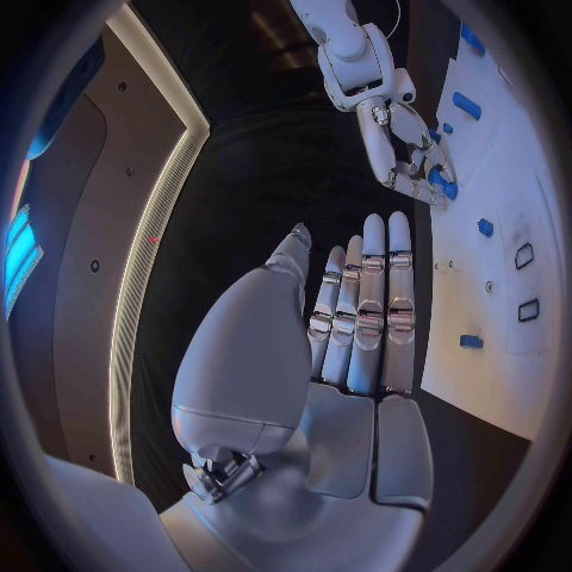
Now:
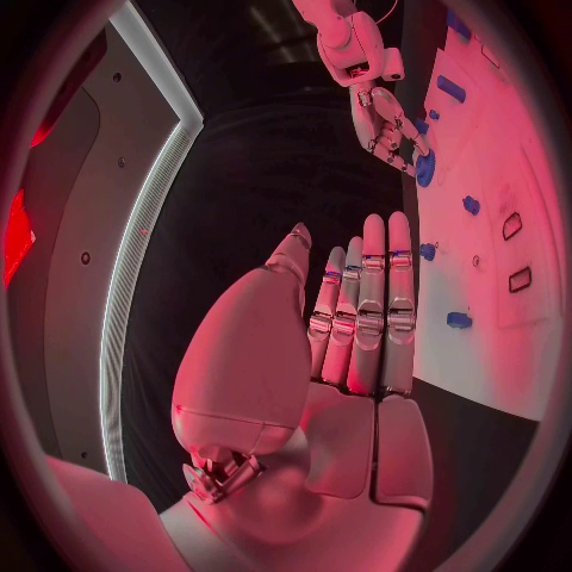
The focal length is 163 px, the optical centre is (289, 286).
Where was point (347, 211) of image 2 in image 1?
[356, 218]
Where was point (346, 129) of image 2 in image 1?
[352, 134]
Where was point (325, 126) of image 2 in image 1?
[332, 132]
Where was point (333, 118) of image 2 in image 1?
[339, 123]
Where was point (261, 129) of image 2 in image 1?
[268, 135]
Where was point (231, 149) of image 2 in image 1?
[238, 156]
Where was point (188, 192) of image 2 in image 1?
[196, 200]
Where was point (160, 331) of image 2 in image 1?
[169, 338]
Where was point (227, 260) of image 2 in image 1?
[236, 268]
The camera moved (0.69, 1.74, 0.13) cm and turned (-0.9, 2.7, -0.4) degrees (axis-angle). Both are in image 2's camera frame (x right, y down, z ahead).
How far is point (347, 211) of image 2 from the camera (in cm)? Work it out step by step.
Same point in image 1: (356, 218)
Lens distortion: too large to triangulate
Estimated depth ≈ 61.2 cm
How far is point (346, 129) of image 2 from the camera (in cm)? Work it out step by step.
Same point in image 1: (352, 134)
Lens distortion: too large to triangulate
Estimated depth ≈ 69.2 cm
